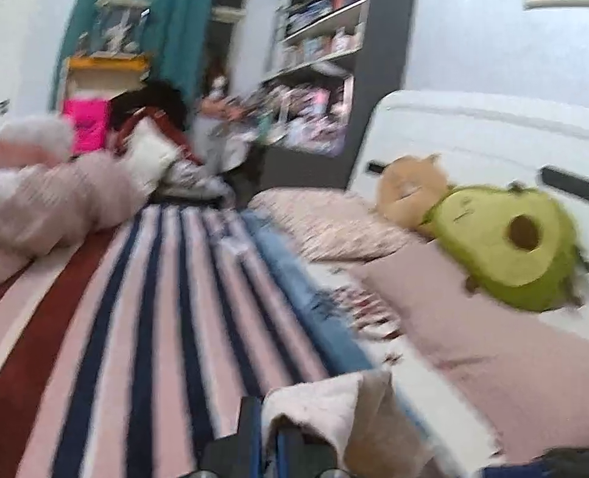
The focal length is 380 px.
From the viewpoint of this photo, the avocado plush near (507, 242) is 0.69 meters away.
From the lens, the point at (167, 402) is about 0.36 meters away.
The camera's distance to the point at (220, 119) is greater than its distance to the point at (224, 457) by 2.74 meters.
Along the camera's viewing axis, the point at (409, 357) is 0.56 meters out.
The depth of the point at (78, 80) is 2.18 meters.
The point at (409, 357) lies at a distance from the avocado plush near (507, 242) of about 0.35 meters.
